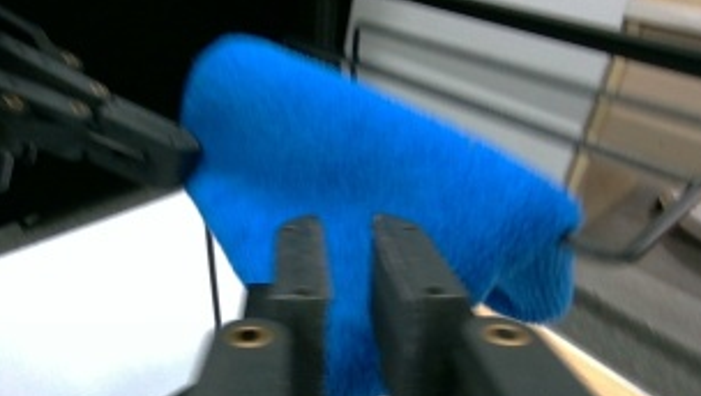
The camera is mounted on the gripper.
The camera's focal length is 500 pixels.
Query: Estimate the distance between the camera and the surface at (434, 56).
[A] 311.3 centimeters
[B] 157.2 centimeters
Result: [B] 157.2 centimeters
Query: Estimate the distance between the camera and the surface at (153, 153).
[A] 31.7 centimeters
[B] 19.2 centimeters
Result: [B] 19.2 centimeters
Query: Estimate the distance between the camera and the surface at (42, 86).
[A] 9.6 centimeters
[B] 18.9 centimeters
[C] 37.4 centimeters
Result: [B] 18.9 centimeters
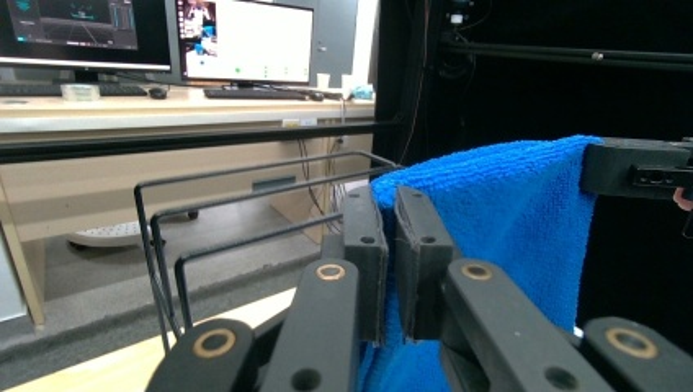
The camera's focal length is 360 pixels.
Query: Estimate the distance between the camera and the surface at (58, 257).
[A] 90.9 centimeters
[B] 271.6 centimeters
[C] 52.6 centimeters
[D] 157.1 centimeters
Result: [D] 157.1 centimeters
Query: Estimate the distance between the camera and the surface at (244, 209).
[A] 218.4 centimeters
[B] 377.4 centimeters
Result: [A] 218.4 centimeters
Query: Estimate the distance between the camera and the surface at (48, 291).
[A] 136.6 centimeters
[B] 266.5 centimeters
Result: [A] 136.6 centimeters
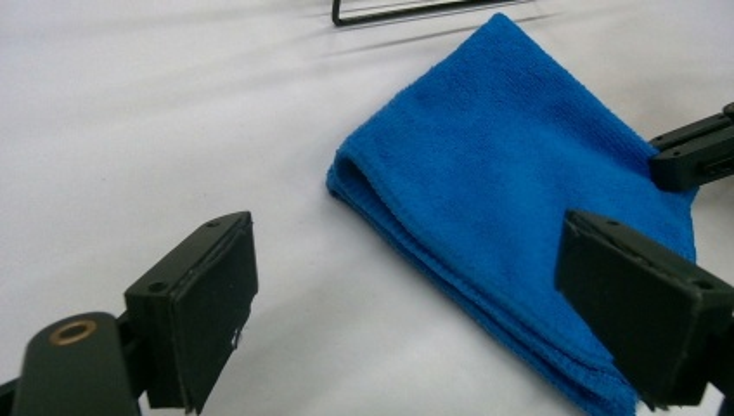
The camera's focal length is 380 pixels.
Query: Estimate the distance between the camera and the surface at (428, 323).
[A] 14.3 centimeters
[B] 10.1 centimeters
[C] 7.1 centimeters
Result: [A] 14.3 centimeters
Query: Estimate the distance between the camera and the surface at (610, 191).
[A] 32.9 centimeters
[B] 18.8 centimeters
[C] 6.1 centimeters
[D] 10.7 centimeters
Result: [B] 18.8 centimeters
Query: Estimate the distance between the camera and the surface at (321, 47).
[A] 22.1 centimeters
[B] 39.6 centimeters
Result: [A] 22.1 centimeters
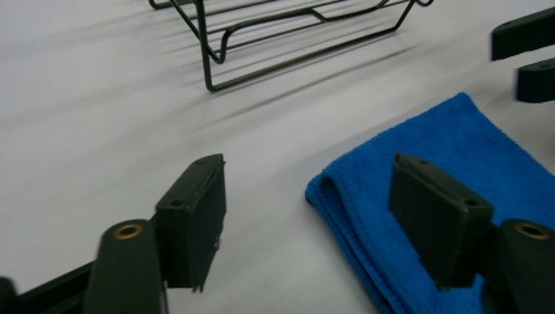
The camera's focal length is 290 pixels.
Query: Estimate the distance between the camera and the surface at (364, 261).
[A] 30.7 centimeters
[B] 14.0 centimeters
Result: [B] 14.0 centimeters
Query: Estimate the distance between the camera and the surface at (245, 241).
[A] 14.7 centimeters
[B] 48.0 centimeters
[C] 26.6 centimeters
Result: [A] 14.7 centimeters
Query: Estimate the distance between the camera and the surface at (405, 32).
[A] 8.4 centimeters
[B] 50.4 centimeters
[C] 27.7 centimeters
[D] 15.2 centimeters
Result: [C] 27.7 centimeters
